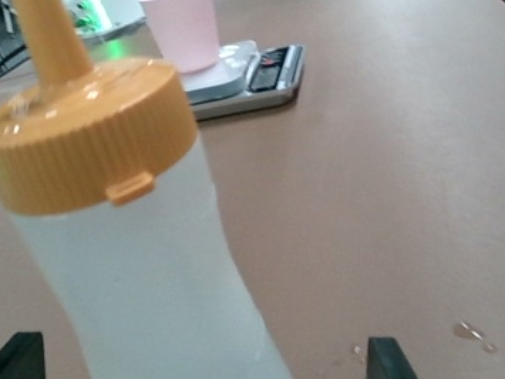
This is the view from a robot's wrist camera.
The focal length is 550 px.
**Q: how far are the fingertips from the orange cap (centimetres)? Format: JSON**
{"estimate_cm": 8.3}

**remaining fingertip advance to the pink cup (centimetres)? Format: JSON**
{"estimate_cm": 40.1}

**Work out whether, in its camera frame, the gripper shifts up or down to point straight at the pink cup. Format: JSON**
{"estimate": "up"}

**If you want to line up with the pink cup, is it a left or a right move? Format: JSON**
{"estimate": "left"}

